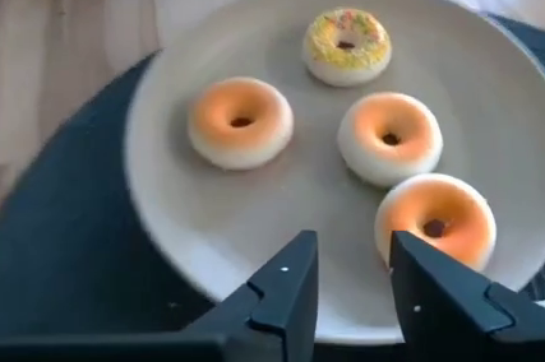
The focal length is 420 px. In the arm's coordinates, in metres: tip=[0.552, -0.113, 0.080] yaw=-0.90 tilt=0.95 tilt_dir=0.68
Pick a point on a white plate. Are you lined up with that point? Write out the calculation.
White plate: pixel (221, 217)
Going straight down, the gripper lands at: (350, 313)
Error right in the picture ≈ -0.054 m
Error up in the picture ≈ 0.039 m
Picture right, in the arm's axes = (cos(yaw), sin(yaw)) = (cos(-0.90), sin(-0.90)) = (0.622, -0.783)
Picture up, in the arm's axes = (-sin(yaw), cos(yaw)) = (0.783, 0.622)
Move = error right × picture right + error up × picture up = -0.054 × (0.622, -0.783) + 0.039 × (0.783, 0.622) = (-0.003, 0.067) m
New position = tip + move = (0.552, -0.113) + (-0.003, 0.067) = (0.549, -0.046) m
Distance to move = √((-0.003)² + 0.067²) = 0.067 m
Lined up (within 0.02 m)? 0.067 ≥ 0.02, so no
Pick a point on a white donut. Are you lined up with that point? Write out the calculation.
White donut: pixel (346, 42)
Going straight down, the gripper lands at: (350, 313)
Error right in the picture ≈ 0.002 m
Error up in the picture ≈ 0.139 m
Picture right, in the arm's axes = (cos(yaw), sin(yaw)) = (cos(-0.90), sin(-0.90)) = (0.622, -0.783)
Picture up, in the arm's axes = (-sin(yaw), cos(yaw)) = (0.783, 0.622)
Move = error right × picture right + error up × picture up = 0.002 × (0.622, -0.783) + 0.139 × (0.783, 0.622) = (0.110, 0.085) m
New position = tip + move = (0.552, -0.113) + (0.110, 0.085) = (0.662, -0.028) m
Distance to move = √(0.110² + 0.085²) = 0.139 m
Lined up (within 0.02 m)? 0.139 ≥ 0.02, so no
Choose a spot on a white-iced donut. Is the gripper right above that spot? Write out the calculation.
White-iced donut: pixel (241, 117)
Going straight down, the gripper lands at: (350, 313)
Error right in the picture ≈ -0.049 m
Error up in the picture ≈ 0.088 m
Picture right, in the arm's axes = (cos(yaw), sin(yaw)) = (cos(-0.90), sin(-0.90)) = (0.622, -0.783)
Picture up, in the arm's axes = (-sin(yaw), cos(yaw)) = (0.783, 0.622)
Move = error right × picture right + error up × picture up = -0.049 × (0.622, -0.783) + 0.088 × (0.783, 0.622) = (0.038, 0.093) m
New position = tip + move = (0.552, -0.113) + (0.038, 0.093) = (0.590, -0.020) m
Distance to move = √(0.038² + 0.093²) = 0.100 m
Lined up (within 0.02 m)? 0.100 ≥ 0.02, so no
